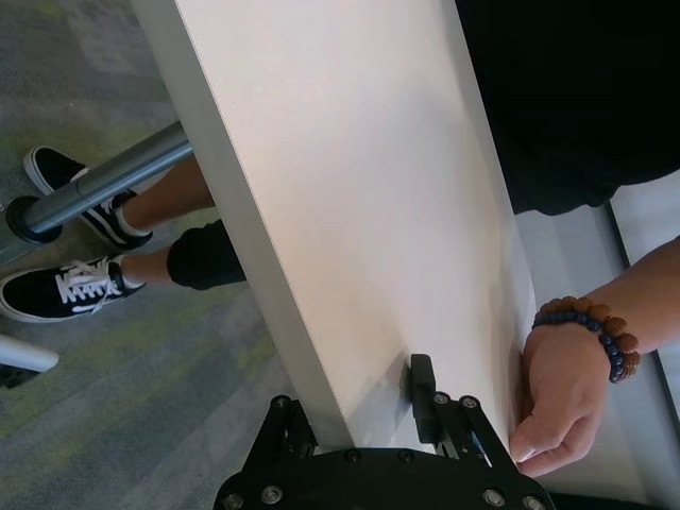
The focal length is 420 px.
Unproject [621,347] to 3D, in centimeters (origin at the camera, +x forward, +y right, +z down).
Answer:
(31.5, 21.3, 6.9)

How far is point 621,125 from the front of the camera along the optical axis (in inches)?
15.89

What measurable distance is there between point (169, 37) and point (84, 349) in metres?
0.828

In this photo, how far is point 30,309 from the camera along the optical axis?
680 millimetres

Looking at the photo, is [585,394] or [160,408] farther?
[160,408]

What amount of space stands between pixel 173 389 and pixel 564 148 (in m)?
0.858

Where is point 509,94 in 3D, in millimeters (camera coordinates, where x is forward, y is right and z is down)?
(444, 181, -174)

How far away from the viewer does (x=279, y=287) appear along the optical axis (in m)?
0.128

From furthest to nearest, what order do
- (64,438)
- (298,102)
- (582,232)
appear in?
(582,232)
(64,438)
(298,102)

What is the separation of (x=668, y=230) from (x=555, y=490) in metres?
0.858

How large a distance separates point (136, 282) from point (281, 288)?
2.483 ft

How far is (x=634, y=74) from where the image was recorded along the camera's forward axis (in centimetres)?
37.8

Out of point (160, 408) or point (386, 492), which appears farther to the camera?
point (160, 408)

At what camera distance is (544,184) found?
1.599 ft

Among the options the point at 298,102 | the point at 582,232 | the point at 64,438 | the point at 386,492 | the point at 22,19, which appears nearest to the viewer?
the point at 386,492

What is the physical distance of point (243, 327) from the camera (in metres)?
1.123

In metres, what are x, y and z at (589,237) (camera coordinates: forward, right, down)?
(1.117, 0.668, -0.053)

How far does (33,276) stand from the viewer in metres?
0.705

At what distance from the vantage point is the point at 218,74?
0.117 meters

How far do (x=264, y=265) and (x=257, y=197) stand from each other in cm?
2.1

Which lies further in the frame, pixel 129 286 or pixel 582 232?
pixel 582 232

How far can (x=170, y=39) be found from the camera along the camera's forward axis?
113mm

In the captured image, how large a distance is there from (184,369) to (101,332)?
202 millimetres
